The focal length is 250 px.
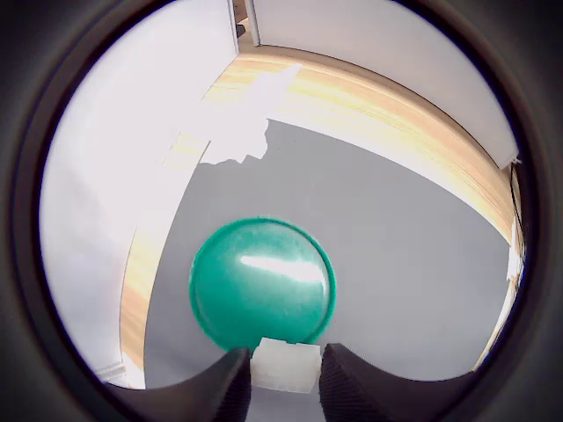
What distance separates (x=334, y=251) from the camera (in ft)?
0.47

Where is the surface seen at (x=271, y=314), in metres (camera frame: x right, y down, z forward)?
(-0.007, 0.054, 0.132)

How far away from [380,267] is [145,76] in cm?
19.2

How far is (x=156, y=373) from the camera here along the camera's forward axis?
0.405ft

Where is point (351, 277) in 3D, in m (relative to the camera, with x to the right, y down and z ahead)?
(0.039, 0.035, 0.138)

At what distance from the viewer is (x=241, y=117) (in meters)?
0.17

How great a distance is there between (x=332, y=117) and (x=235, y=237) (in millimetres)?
107

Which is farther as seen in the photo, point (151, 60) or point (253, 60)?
point (253, 60)

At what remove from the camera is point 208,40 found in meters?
0.13

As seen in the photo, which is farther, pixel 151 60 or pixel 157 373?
pixel 157 373

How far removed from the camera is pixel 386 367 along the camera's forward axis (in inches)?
4.72

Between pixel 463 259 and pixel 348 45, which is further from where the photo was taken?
pixel 348 45

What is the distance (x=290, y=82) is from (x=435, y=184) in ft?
0.46

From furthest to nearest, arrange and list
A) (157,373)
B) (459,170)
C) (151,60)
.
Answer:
(459,170), (157,373), (151,60)

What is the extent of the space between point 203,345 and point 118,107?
0.16 meters

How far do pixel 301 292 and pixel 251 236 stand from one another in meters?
0.04

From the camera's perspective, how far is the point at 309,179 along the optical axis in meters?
0.15

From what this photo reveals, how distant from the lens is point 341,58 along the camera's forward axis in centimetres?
17.9

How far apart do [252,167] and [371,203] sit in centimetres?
7.9

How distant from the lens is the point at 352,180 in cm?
15.2

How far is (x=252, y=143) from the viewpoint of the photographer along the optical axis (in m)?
0.16

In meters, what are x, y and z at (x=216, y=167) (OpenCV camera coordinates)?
(-0.045, -0.034, 0.158)

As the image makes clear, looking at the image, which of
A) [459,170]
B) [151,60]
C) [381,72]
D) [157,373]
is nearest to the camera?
[151,60]
